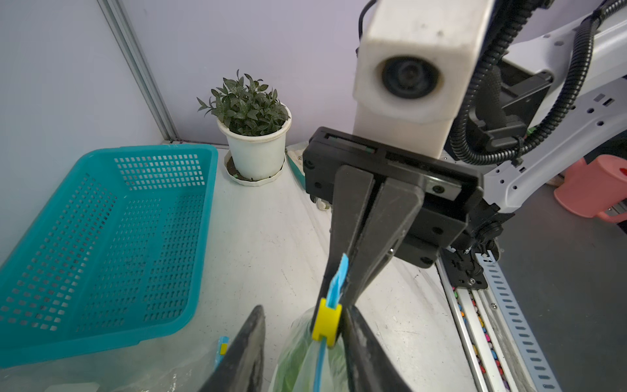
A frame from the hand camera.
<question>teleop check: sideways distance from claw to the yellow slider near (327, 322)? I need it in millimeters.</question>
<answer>Should be 7 millimetres right.</answer>
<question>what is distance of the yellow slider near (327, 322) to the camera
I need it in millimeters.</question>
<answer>93 millimetres from the camera.</answer>
